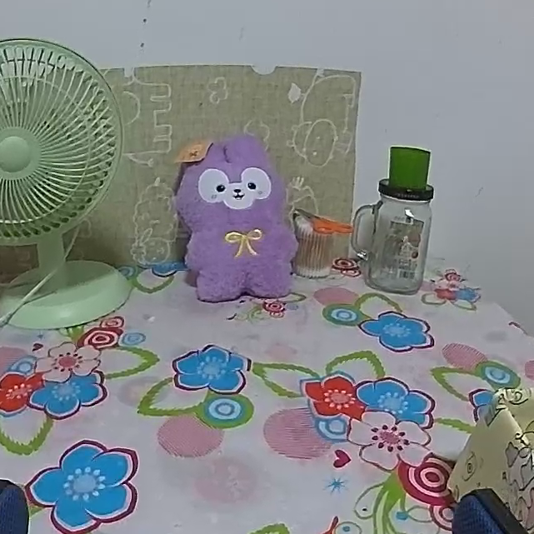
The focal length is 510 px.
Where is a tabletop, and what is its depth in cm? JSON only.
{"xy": [147, 506], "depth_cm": 33.9}
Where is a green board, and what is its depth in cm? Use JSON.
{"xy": [241, 123], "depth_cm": 66.1}
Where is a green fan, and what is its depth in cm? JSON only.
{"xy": [18, 173], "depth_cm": 43.6}
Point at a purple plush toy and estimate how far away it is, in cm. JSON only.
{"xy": [232, 219], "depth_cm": 60.3}
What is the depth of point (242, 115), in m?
0.655
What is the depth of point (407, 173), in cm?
58.5
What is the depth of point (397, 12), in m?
0.597
